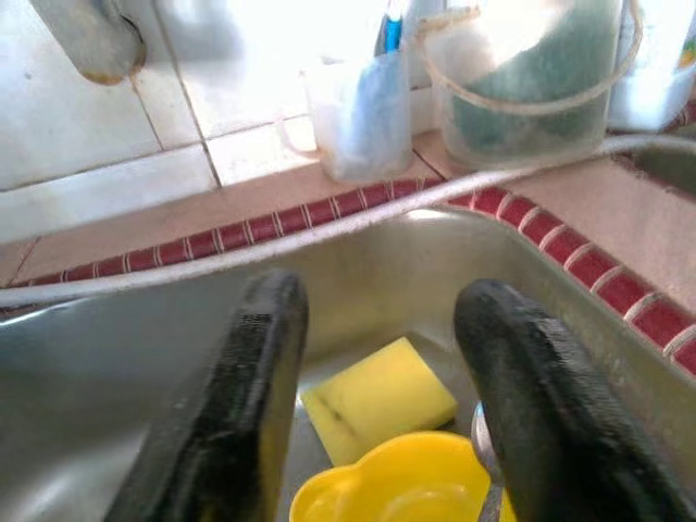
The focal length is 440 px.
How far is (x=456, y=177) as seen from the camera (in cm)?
28.1

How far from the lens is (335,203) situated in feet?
0.948

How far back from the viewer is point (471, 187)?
26.9 cm

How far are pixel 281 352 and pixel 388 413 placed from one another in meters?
0.249

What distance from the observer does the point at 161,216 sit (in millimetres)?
312

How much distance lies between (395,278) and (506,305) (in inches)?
8.63

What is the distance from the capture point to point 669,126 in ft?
0.989

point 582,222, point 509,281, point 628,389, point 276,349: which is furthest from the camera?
point 509,281

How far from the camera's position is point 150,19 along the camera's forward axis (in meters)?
0.271

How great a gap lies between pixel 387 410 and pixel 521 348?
24.5 centimetres

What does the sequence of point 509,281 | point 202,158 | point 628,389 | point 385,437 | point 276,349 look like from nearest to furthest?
1. point 276,349
2. point 628,389
3. point 509,281
4. point 385,437
5. point 202,158

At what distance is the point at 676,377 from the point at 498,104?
154mm

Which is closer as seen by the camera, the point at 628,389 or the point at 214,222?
the point at 628,389

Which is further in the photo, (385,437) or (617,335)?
(385,437)

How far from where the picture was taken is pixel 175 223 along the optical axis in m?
0.301

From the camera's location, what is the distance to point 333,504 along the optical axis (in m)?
0.234

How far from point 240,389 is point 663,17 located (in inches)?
12.74

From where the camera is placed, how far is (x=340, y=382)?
328mm

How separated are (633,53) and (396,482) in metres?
0.295

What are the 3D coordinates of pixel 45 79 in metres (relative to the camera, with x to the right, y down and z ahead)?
(-0.189, -0.112, 0.273)

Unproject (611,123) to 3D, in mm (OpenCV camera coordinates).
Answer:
(181, -93, 300)

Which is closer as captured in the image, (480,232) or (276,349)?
(276,349)

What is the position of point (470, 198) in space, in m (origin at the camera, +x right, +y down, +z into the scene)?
(0.075, -0.038, 0.272)
